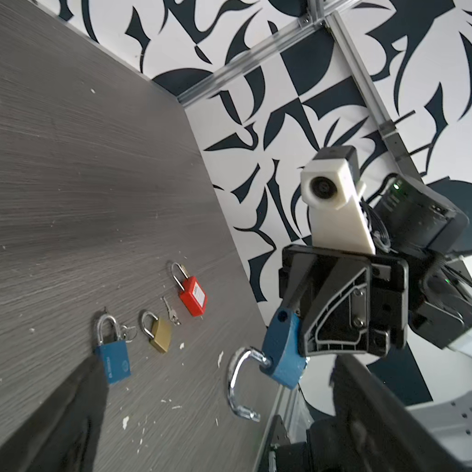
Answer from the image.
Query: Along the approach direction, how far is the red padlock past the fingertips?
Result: 0.305 m
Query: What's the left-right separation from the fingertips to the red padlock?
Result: left 0.033 m
